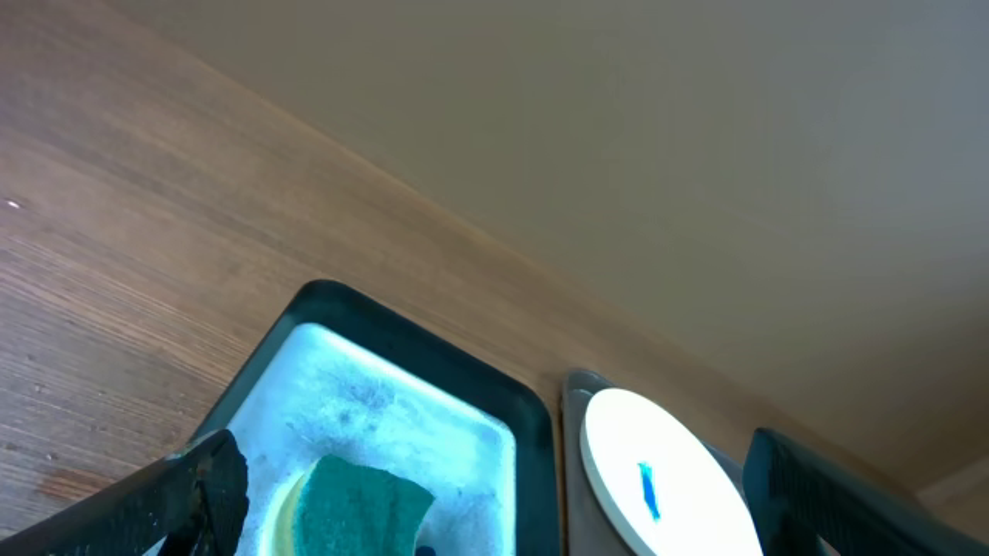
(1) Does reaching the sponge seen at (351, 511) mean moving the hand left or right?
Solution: left
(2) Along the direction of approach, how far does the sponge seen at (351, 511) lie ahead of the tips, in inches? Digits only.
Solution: 3.2
